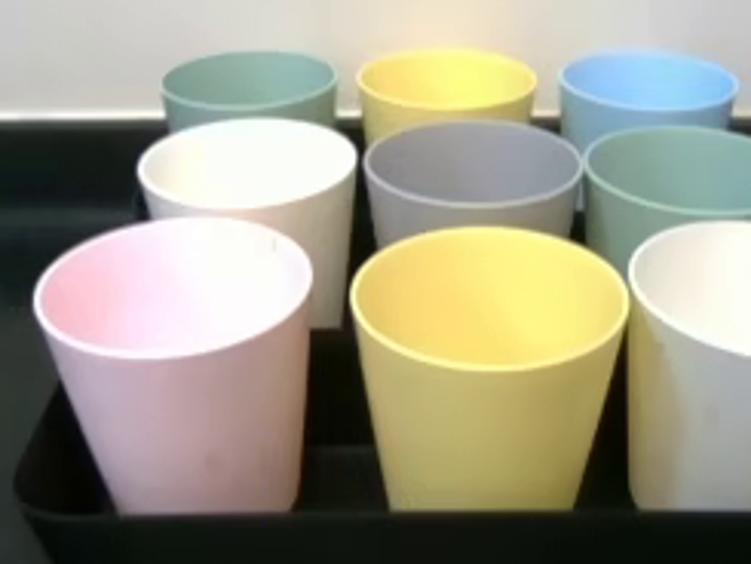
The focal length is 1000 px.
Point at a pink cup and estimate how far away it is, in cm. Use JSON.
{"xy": [176, 295], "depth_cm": 30.6}
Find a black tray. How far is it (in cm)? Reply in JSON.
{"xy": [332, 556], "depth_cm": 27.2}
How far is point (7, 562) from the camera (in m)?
0.307
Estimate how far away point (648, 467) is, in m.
0.290
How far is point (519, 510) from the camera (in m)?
0.272
